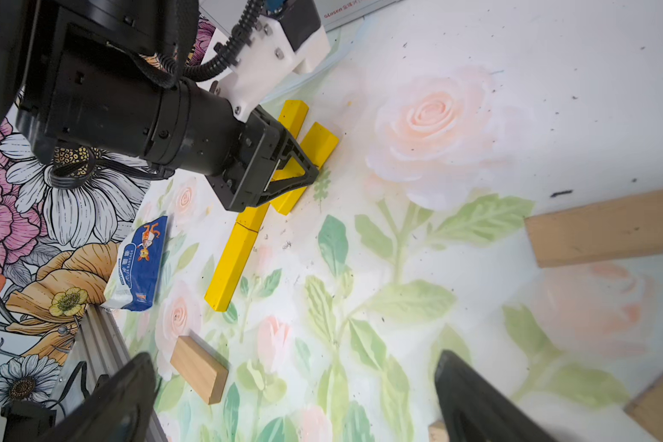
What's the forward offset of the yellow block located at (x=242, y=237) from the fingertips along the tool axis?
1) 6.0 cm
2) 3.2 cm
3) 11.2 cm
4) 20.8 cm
4)
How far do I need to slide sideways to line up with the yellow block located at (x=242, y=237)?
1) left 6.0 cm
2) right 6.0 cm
1)
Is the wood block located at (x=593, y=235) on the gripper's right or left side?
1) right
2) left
1)
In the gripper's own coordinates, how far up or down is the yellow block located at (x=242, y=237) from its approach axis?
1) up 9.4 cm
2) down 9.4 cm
2)
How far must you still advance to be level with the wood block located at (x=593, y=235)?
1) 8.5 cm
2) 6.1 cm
2)
